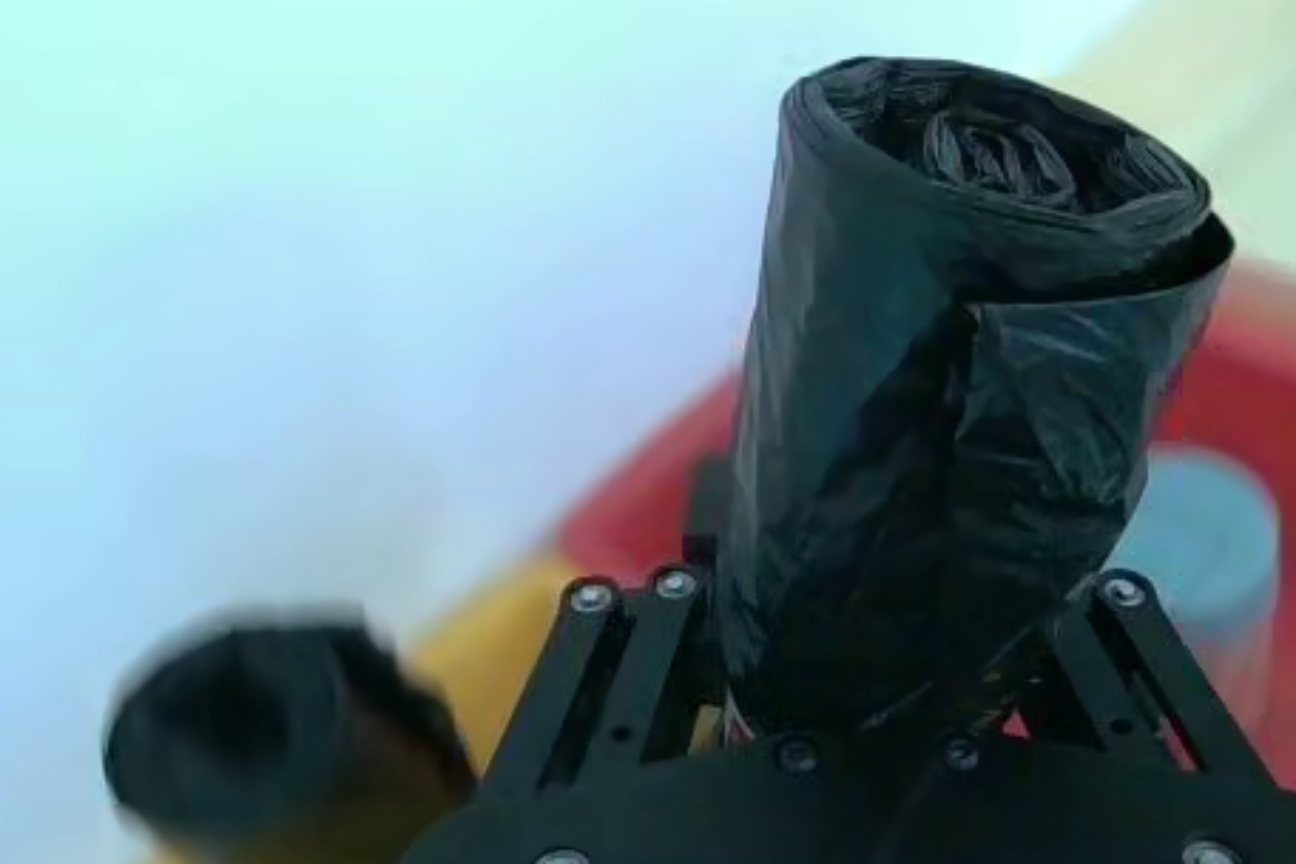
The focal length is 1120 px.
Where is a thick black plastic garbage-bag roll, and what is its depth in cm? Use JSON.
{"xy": [979, 399], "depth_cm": 10.3}
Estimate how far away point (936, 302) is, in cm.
9.8
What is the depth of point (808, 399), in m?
0.110
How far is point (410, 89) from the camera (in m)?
0.269
